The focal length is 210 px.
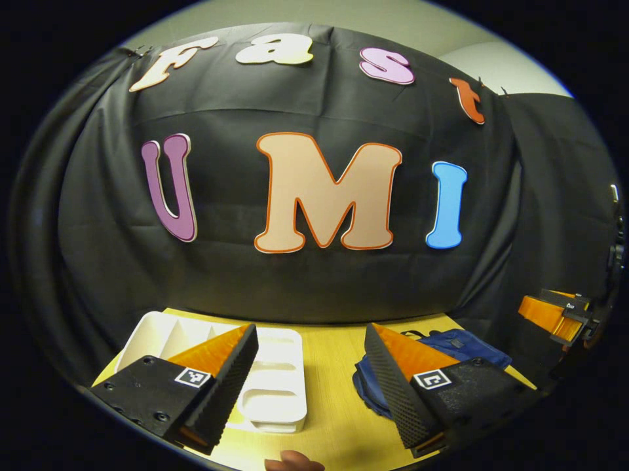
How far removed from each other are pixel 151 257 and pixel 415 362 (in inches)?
22.72

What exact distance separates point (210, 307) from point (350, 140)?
544 mm

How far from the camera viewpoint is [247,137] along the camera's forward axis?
0.35 m

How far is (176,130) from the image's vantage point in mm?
334

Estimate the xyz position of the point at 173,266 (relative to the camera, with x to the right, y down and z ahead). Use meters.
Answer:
(-0.344, 0.085, 0.425)

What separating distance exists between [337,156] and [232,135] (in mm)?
214

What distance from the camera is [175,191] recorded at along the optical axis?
367mm

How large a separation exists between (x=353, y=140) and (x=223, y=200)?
282 millimetres

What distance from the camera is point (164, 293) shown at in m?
0.45

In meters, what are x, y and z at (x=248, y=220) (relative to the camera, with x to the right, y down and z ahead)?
(-0.130, -0.033, 0.397)

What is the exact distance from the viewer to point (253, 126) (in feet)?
1.15

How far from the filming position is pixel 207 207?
0.38 metres

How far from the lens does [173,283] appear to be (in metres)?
0.44

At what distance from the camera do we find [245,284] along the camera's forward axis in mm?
437

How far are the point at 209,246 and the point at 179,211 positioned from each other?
0.371 feet

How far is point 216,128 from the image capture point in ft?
1.13

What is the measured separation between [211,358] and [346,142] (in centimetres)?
40.2

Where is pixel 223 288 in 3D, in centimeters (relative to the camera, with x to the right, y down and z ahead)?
(-21.2, 13.8, 43.8)
